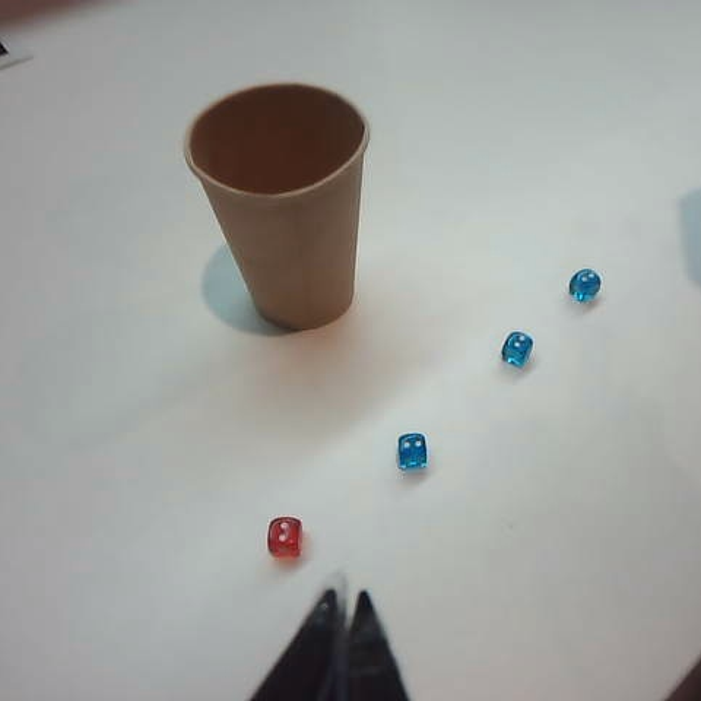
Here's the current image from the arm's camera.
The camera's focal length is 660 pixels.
Is the small translucent red dice seen at (x=284, y=539) less than 10 centimeters from where the fingers end?
=> Nope
Homework: given the wrist camera view, must the robot's hand move up or down to point directly at the cup seen at (x=273, y=152)?
=> Up
In gripper-forward terms, how far away is the blue die seen at (x=414, y=453) from the tips, in centimeters?
=> 15.5 centimeters
How far forward until the jaws are level with the cup seen at (x=273, y=152), in centimeters?
=> 24.4 centimeters
In which direction and by how much should the end effector translate sideways to align with the cup seen at (x=273, y=152), in centimeters?
=> 5.5 centimeters left
Camera view: the blue die seen at (x=414, y=453) left or right of the gripper?
=> Right
